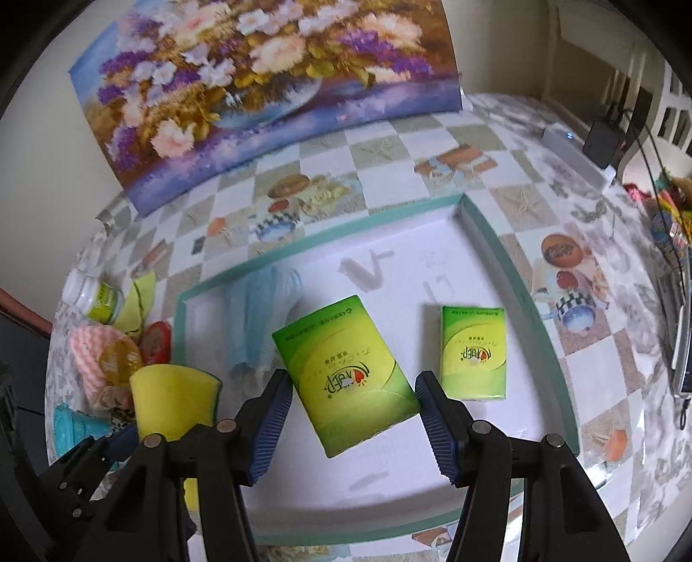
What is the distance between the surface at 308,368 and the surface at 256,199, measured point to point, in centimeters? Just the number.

26.1

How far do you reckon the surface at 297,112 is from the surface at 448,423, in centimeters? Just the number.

39.3

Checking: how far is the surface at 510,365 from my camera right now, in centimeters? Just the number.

16.9

